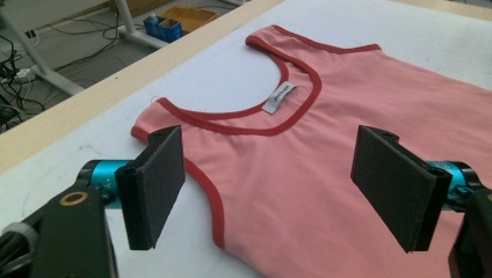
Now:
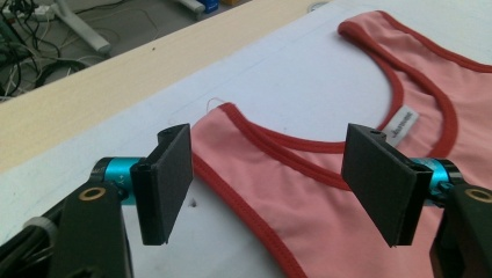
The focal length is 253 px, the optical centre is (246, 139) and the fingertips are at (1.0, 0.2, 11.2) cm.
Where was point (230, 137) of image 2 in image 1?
[164, 117]
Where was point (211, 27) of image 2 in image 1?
[159, 56]
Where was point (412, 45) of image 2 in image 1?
[297, 44]
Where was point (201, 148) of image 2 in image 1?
[146, 126]
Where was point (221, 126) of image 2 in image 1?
[157, 111]
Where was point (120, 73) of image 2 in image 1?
[93, 97]
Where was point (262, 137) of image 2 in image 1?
[188, 115]
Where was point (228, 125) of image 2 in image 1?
[161, 110]
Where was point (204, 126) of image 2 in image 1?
[147, 113]
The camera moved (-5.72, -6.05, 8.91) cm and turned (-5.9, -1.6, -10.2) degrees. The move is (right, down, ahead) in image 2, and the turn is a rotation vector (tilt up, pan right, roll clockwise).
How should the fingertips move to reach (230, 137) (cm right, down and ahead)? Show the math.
Same point in image 1: (164, 117)
Lens distortion: small
Without the rotation = (164, 117) rotated by (5.9, 1.6, 10.2) degrees = (178, 77)
Disparity in y = 77 - 137 = -60 px
Pixels from centre = 77 - 139 = -62 px
Depth = (focal length * move down - pixels from centre * move ahead) / disparity = (253 * (-6.05) - (-62) * 8.91) / (-60) = (-1530.65 - (-552.42)) / (-60) = -978.23 / (-60) = 16.3 cm
Right of the camera = (x - centre x) * depth / focal length = (230 - 246) * 16.3 / 253 = -1.0 cm
Down from the camera = (y - centre y) * depth / focal length = (137 - 139) * 16.3 / 253 = -0.1 cm
Offset = (right, down, depth) - fingertips = (-1.0, -0.1, 16.3) - (1.0, 0.2, 11.2) = (-2.0, -0.3, 5.1) cm
Between the fingers? no
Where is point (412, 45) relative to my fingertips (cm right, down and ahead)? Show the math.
Same point in image 1: (297, 44)
Lens distortion: small
Without the rotation = (297, 44) rotated by (5.9, 1.6, 10.2) degrees = (326, 24)
Disparity in x = 326 - 412 = -86 px
Pixels from centre = 326 - 246 = 80 px
Depth = (focal length * move right - pixels from centre * move ahead) / disparity = (253 * (-5.72) - 80 * 8.91) / (-86) = (-1447.16 - 712.8) / (-86) = -2159.96 / (-86) = 25.1 cm
Right of the camera ~ 16.7 cm
Down from the camera ~ -9.4 cm
Offset = (right, down, depth) - fingertips = (16.7, -9.4, 25.1) - (1.0, 0.2, 11.2) = (15.7, -9.6, 13.9) cm
Between the fingers? no
